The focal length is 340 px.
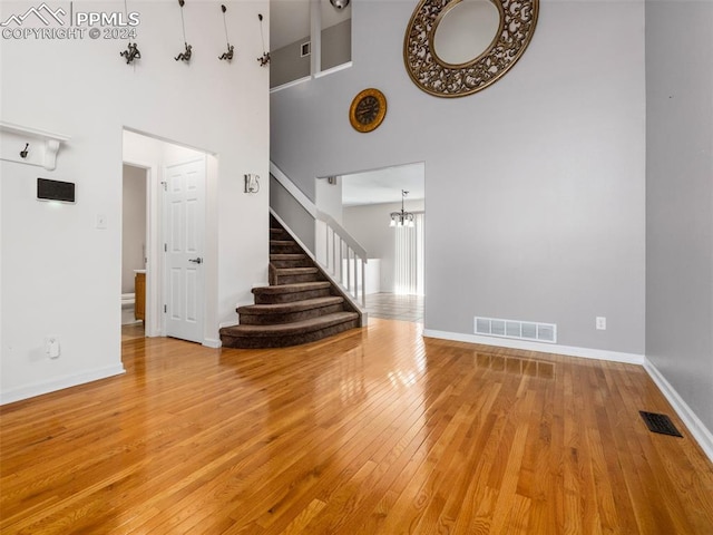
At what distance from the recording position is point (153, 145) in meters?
4.00

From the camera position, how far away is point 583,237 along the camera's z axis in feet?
10.5

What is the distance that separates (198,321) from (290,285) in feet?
3.60

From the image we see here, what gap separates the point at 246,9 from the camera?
12.6 ft

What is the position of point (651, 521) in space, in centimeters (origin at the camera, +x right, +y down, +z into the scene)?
(105, 90, 120)

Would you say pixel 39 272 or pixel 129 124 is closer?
pixel 39 272

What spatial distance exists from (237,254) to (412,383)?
2419 millimetres

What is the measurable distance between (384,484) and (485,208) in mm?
3040

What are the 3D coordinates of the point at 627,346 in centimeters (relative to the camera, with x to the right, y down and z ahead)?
(245, 71, 305)

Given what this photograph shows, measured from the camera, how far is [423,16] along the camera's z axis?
4.02 meters

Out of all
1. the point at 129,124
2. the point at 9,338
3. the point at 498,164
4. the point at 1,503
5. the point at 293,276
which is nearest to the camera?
the point at 1,503

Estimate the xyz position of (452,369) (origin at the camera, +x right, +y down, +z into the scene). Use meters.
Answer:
(0.82, 0.87, 2.88)

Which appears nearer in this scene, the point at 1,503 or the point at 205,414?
the point at 1,503

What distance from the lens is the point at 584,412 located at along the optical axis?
2.06 meters

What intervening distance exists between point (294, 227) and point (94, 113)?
3107 millimetres

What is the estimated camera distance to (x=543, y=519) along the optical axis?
3.96ft

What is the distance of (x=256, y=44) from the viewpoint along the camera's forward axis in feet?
13.1

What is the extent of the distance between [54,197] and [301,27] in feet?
16.7

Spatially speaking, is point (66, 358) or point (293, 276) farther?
point (293, 276)

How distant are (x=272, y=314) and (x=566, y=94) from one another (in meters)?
3.75

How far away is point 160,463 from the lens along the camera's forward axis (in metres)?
1.54

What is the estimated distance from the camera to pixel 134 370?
284 centimetres

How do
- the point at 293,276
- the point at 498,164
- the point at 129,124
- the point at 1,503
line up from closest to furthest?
1. the point at 1,503
2. the point at 129,124
3. the point at 498,164
4. the point at 293,276
